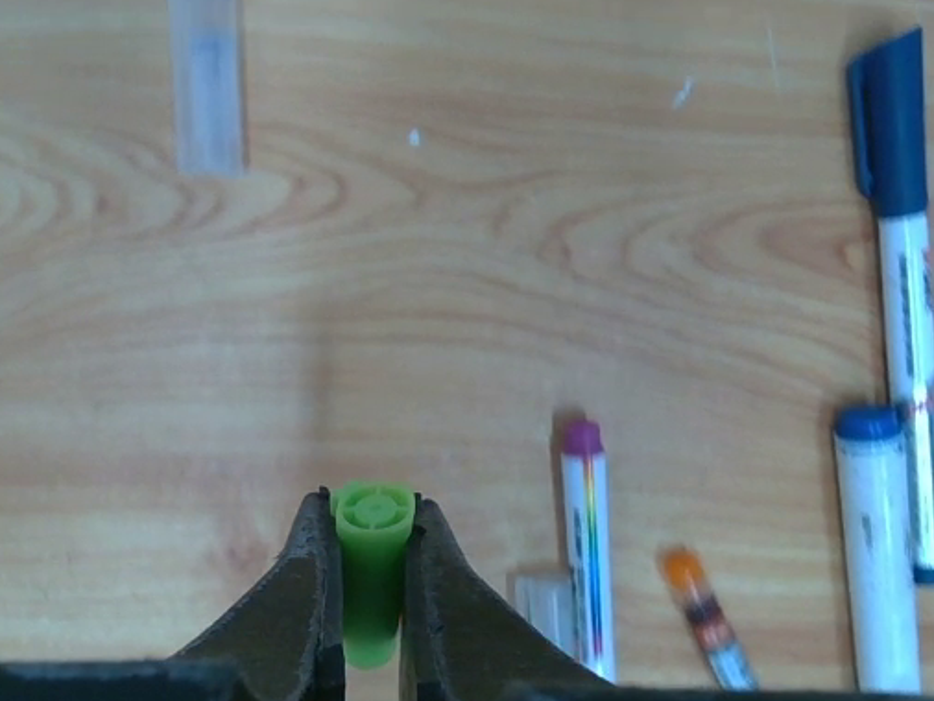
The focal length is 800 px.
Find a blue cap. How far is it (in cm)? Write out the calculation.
Pixel: (886, 69)
Endpoints: (884, 42), (890, 216)
Size in the image = sqrt((890 - 884)**2 + (216 - 42)**2) = 174 px
Physical size ~ 3.9 cm
Distance from the camera = focal length * physical size / size in the image = 800 * 3.9 / 174 = 17.9 cm
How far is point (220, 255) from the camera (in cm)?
19.1
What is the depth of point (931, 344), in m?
0.195
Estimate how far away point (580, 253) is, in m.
0.195
